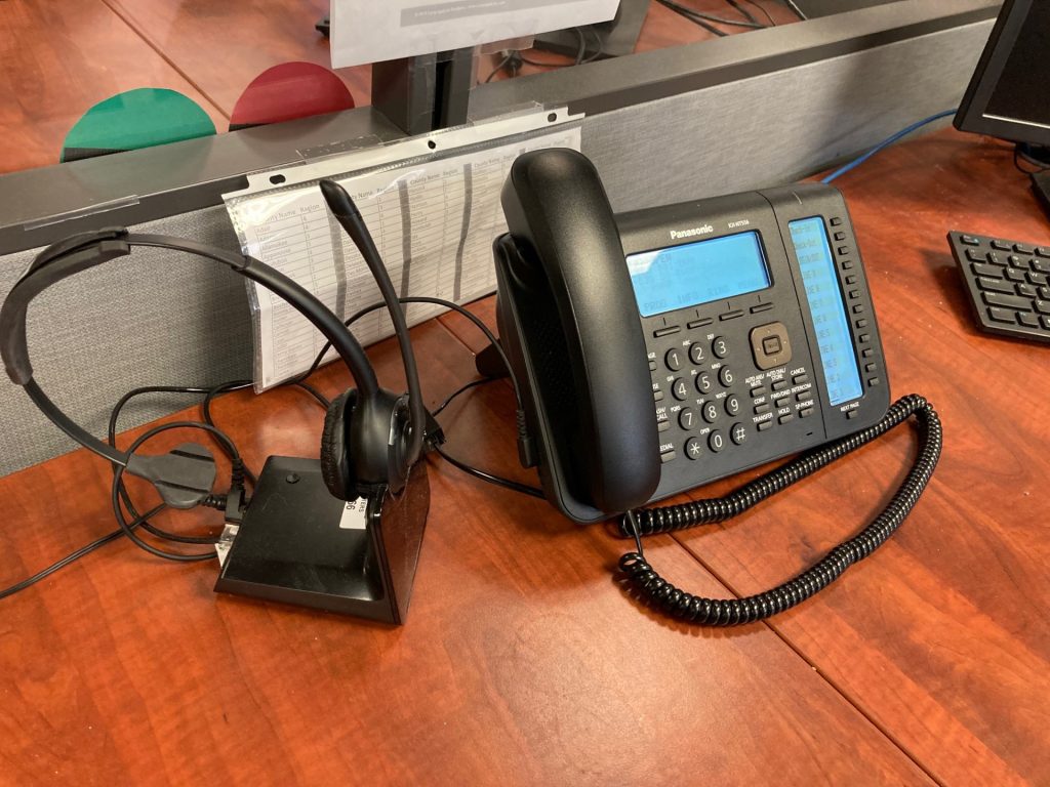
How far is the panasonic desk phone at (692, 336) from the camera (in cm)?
63.4
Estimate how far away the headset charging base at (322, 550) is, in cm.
55.8
